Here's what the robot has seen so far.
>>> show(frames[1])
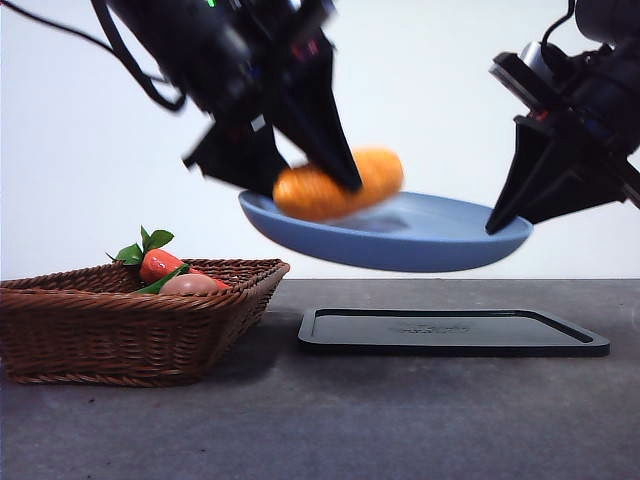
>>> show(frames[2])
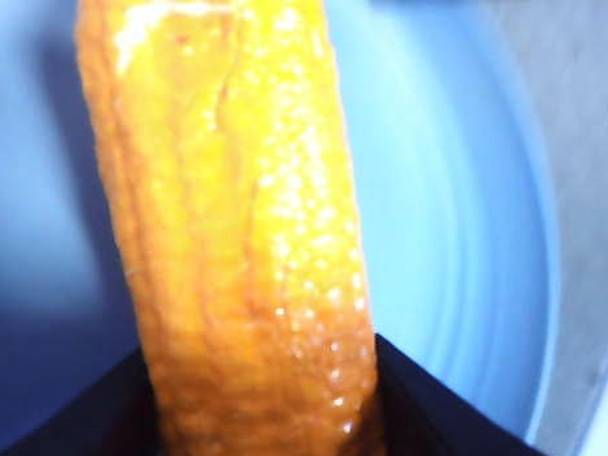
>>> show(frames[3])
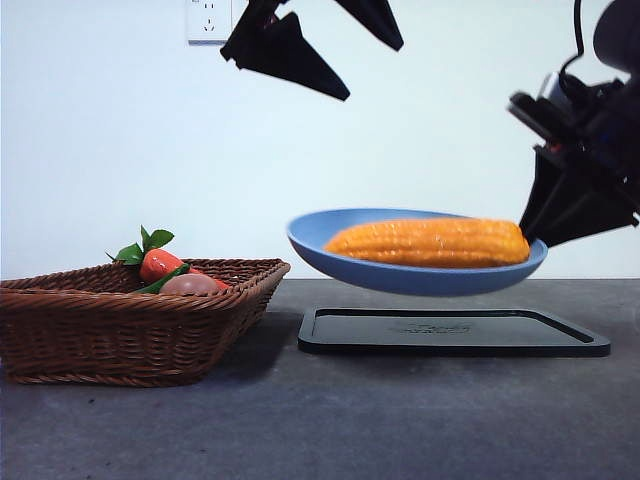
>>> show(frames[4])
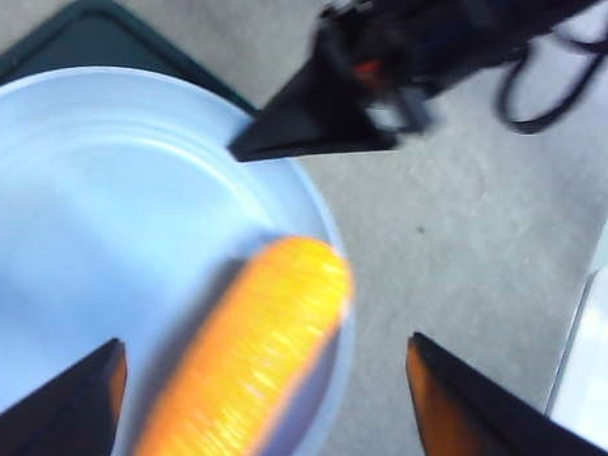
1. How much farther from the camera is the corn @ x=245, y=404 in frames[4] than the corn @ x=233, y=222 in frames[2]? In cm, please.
16.9cm
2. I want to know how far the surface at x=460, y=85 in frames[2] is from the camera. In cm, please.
21.7cm
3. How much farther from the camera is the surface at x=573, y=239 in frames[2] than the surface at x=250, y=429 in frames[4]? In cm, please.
6.1cm
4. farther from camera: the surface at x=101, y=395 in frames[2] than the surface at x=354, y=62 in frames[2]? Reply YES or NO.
NO
